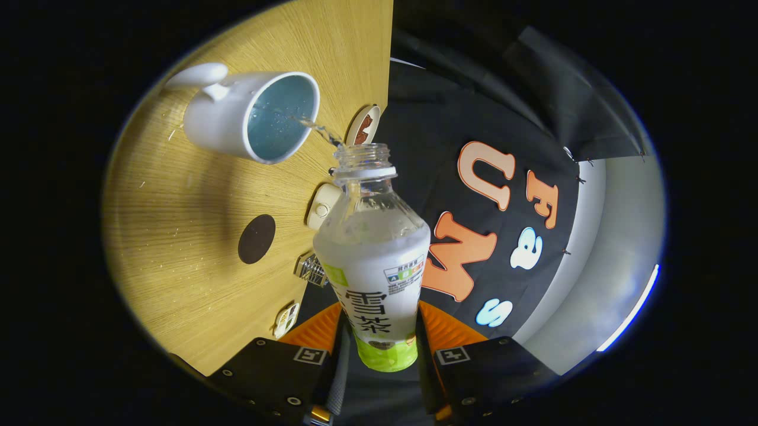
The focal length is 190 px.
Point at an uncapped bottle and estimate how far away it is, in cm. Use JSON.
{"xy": [374, 260], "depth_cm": 7.7}
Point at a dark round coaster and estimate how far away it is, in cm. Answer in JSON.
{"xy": [257, 238], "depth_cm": 31.5}
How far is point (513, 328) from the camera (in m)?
0.780
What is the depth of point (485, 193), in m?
0.748
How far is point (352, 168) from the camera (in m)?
0.084
